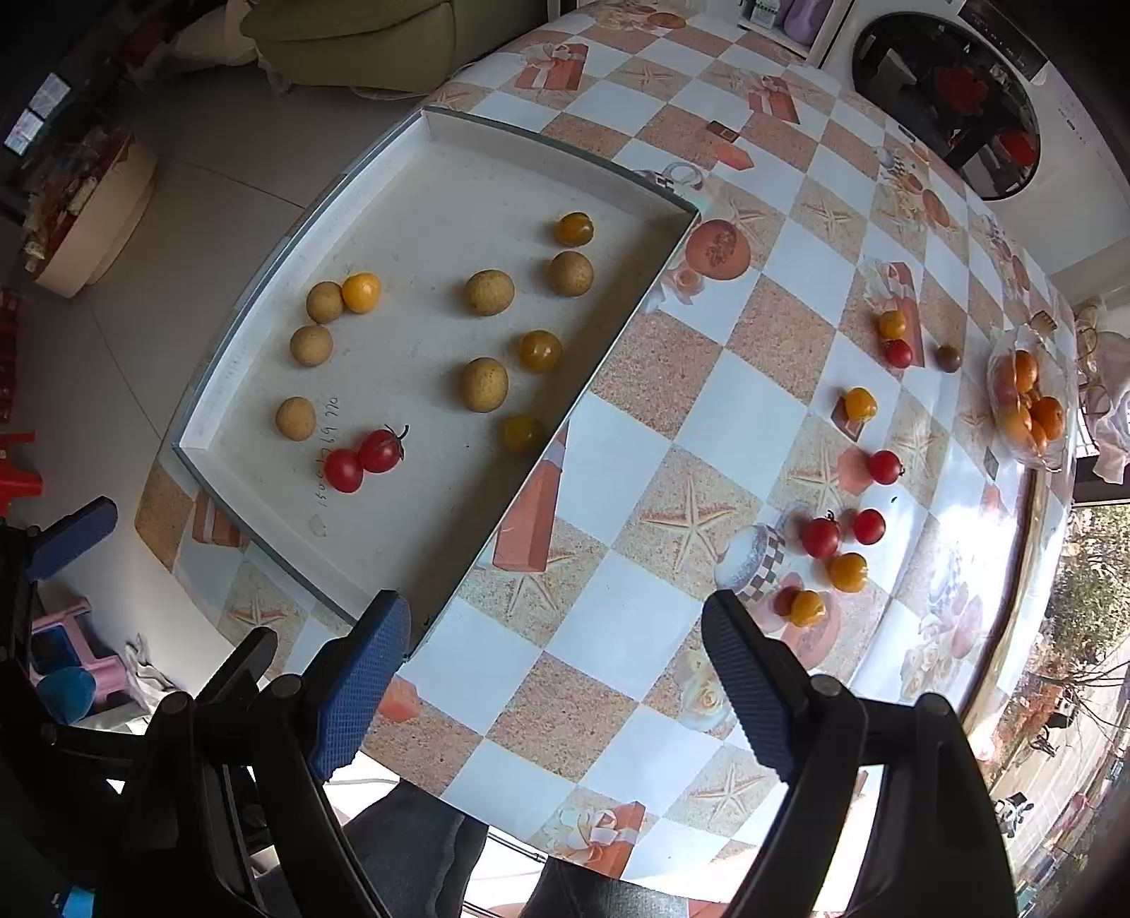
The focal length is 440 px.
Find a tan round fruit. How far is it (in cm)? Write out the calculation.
Position in the image: (484, 383)
Endpoints: (484, 357), (484, 412)
Apparent size = 412 − 357 = 55 px
Real size ≈ 2.8 cm
Depth = focal length × real size ÷ apparent size = 440 × 2.8 ÷ 55 = 22.4 cm
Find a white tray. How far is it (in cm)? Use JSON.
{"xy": [457, 195], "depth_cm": 24.0}
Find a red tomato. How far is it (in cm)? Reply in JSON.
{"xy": [343, 469], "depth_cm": 21.1}
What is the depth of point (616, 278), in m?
0.23
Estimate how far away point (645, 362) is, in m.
0.23
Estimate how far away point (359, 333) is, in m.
0.23
